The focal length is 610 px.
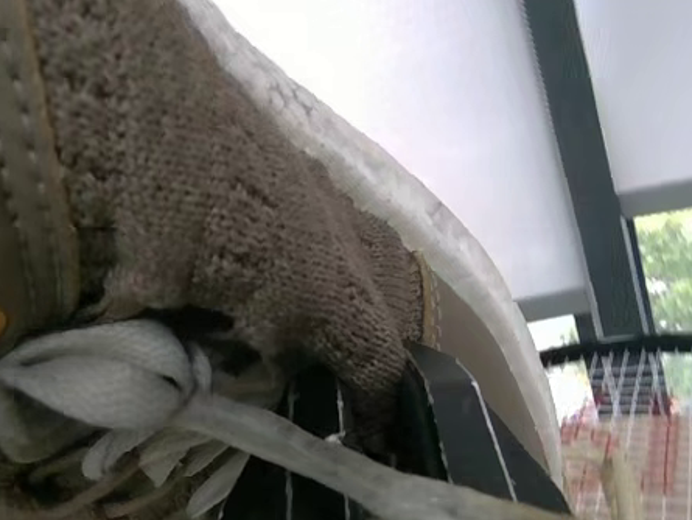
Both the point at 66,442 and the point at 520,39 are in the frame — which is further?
the point at 520,39

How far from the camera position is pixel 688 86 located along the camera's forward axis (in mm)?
554

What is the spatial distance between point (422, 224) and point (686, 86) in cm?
54.7

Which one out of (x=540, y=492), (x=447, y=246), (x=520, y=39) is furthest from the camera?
(x=520, y=39)

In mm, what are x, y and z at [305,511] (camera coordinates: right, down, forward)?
(-4, 25, 59)

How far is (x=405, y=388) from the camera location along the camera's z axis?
0.250 feet

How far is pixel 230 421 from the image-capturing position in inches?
2.59

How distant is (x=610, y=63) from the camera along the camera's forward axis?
1.879ft

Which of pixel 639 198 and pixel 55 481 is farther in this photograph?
pixel 639 198

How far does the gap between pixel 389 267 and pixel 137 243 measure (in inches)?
1.59

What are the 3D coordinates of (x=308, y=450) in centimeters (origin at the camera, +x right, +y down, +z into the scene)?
(-0.4, 2.0, 6.3)

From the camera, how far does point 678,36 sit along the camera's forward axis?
0.542m

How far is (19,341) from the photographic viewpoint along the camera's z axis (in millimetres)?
62

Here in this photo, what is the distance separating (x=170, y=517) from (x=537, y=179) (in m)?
0.588

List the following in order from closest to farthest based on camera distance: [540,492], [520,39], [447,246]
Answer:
[540,492]
[447,246]
[520,39]

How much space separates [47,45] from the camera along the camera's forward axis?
0.056 metres

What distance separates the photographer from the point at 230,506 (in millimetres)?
60

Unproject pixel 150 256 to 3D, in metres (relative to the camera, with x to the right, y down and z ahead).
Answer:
(-0.020, 0.000, 0.060)

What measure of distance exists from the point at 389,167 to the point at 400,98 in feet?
1.780

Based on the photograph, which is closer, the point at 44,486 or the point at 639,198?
the point at 44,486

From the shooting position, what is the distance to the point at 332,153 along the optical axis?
0.100 m

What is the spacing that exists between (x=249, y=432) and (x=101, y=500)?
0.028 m

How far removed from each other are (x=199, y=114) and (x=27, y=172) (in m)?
0.018
